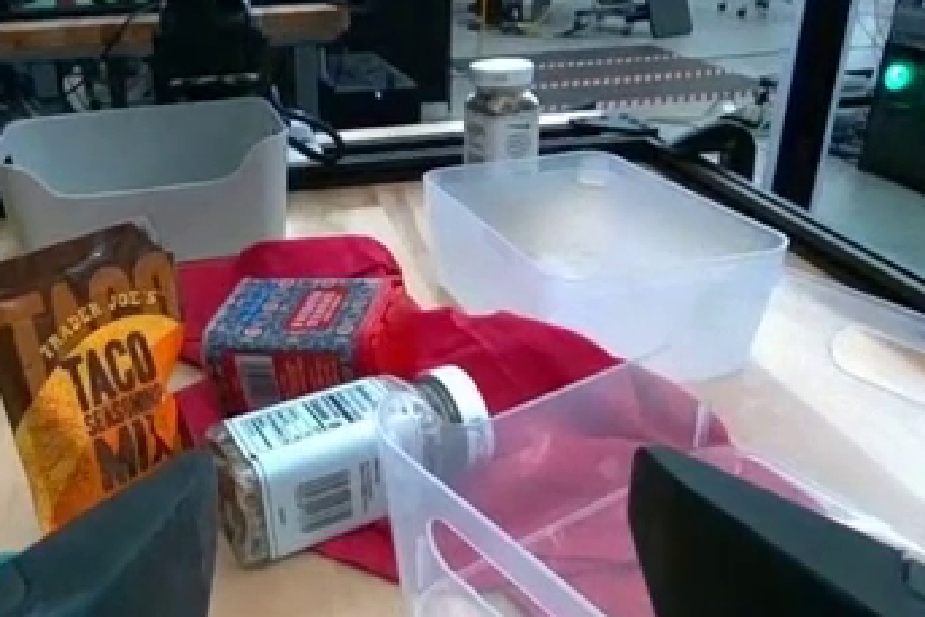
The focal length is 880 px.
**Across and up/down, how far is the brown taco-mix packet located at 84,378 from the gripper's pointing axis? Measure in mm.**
Left by 98 millimeters; down by 60 millimeters.

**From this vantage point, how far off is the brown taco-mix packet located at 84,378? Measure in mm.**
Approx. 292 millimeters.

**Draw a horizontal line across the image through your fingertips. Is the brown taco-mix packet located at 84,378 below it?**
No.

